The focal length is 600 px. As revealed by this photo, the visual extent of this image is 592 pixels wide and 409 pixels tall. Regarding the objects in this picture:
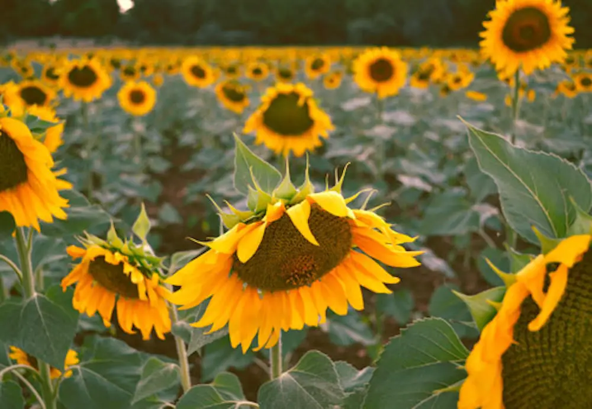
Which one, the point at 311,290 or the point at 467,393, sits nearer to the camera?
the point at 467,393

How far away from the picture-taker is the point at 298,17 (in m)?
38.9

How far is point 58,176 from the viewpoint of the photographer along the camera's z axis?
4051mm

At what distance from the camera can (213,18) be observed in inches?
1650

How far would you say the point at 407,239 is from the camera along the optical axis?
97 centimetres

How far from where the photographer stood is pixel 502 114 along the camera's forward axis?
4781 millimetres

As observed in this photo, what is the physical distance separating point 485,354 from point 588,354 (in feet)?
0.37

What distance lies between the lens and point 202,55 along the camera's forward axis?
13477 mm

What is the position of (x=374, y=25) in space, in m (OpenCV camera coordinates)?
(4.27, -9.75, 32.41)

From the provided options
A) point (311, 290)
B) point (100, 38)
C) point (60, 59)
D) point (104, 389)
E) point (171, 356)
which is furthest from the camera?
point (100, 38)

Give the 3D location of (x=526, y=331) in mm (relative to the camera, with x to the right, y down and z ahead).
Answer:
(240, 132, 620)

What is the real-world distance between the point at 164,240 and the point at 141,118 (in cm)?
399

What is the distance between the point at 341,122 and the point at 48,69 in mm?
3346

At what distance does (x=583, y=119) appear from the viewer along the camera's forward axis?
18.5ft

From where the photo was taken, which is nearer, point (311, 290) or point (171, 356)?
point (311, 290)

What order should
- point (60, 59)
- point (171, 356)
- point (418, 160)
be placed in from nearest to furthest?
point (171, 356), point (418, 160), point (60, 59)

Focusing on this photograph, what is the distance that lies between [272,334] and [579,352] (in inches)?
23.9

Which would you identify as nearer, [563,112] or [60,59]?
[563,112]

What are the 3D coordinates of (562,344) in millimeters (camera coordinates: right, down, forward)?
(274, 143, 612)

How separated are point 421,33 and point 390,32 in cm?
159

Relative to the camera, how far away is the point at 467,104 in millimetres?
7273

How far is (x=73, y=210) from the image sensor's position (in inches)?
63.9

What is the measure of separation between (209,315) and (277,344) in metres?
0.25
